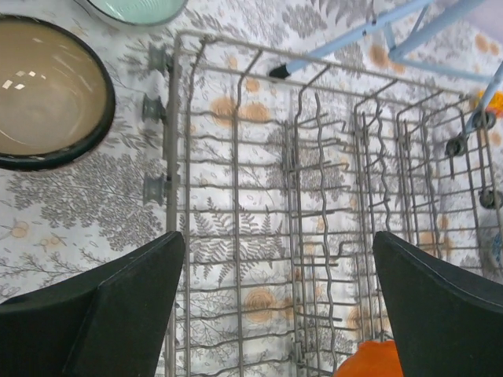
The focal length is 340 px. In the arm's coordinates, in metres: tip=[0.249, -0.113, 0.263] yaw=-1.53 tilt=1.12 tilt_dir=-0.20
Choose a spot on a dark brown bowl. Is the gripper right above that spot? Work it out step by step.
Dark brown bowl: pixel (24, 87)
Where the gripper would land: (181, 248)
Error right in the image: about -0.150 m
Error up in the image: about 0.134 m
Image right, in the arm's axes = (cos(yaw), sin(yaw)) = (cos(-1.53), sin(-1.53)) = (0.041, -0.999)
Image up, in the arm's axes = (-sin(yaw), cos(yaw)) = (0.999, 0.041)
Move = error right * image right + error up * image up = -0.150 * (0.041, -0.999) + 0.134 * (0.999, 0.041) = (0.128, 0.155) m
Goal = tip + move = (0.249, -0.113) + (0.128, 0.155) = (0.377, 0.042) m
Distance to move = sqrt(0.128^2 + 0.155^2) = 0.201 m
Lined up (within 0.02 m)? 0.201 >= 0.02, so no
